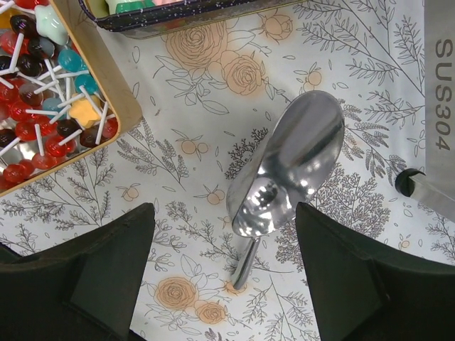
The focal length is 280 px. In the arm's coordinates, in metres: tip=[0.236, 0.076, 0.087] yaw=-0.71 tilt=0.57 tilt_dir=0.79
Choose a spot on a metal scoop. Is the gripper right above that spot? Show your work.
Metal scoop: pixel (289, 165)
Spot straight below the gripper: (221, 168)
Offset right in the picture ≈ 0.040 m
Offset up in the picture ≈ 0.018 m
Picture right, in the arm's axes = (cos(yaw), sin(yaw)) = (cos(-0.71), sin(-0.71)) = (0.758, -0.652)
Picture up, in the arm's axes = (-sin(yaw), cos(yaw)) = (0.652, 0.758)
Move = offset right * picture right + offset up * picture up = 0.040 * (0.758, -0.652) + 0.018 * (0.652, 0.758) = (0.042, -0.012) m
New position = tip + move = (0.236, 0.076) + (0.042, -0.012) = (0.278, 0.064) m
Distance to move = sqrt(0.042^2 + (-0.012)^2) = 0.044 m
Lined up (within 0.02 m)? 0.044 >= 0.02, so no
